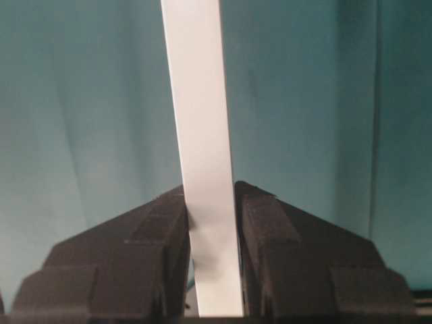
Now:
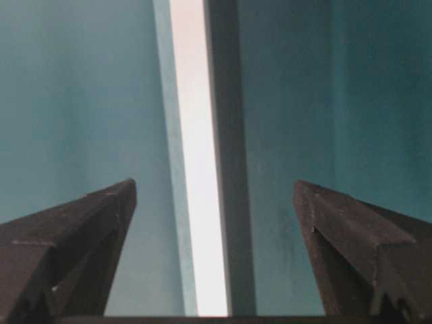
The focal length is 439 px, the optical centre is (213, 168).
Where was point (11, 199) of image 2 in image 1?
[94, 71]
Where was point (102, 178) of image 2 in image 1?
[147, 58]
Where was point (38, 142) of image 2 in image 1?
[109, 36]
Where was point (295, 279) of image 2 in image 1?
[257, 114]
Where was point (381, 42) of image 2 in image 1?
out of view
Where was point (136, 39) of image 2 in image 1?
out of view
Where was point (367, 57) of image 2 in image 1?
out of view
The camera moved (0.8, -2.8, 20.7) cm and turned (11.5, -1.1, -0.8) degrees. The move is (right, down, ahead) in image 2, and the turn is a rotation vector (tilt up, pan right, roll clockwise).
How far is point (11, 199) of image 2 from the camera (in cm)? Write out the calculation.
Match in image 1: (94, 71)
Lens distortion: small
With the camera's turn undone = (94, 71) rotated by (-11.5, 1.1, 0.8) degrees = (106, 159)
Disparity in x = 106 - 11 = 95 px
Pixels from centre = 106 - 213 = -107 px
Depth = (focal length * move right - pixels from centre * move ahead) / disparity = (439 * 0.8 - (-107) * 20.7) / 95 = (351.2 - (-2214.9)) / 95 = 2566.1 / 95 = 27.0 cm
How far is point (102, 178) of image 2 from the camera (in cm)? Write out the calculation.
Match in image 1: (147, 58)
Lens distortion: small
With the camera's turn undone = (147, 58) rotated by (-11.5, 1.1, 0.8) degrees = (158, 148)
Disparity in x = 158 - 102 = 56 px
Pixels from centre = 158 - 213 = -55 px
Depth = (focal length * move right - pixels from centre * move ahead) / disparity = (439 * 0.8 - (-55) * 20.7) / 56 = (351.2 - (-1138.5)) / 56 = 1489.7 / 56 = 26.6 cm
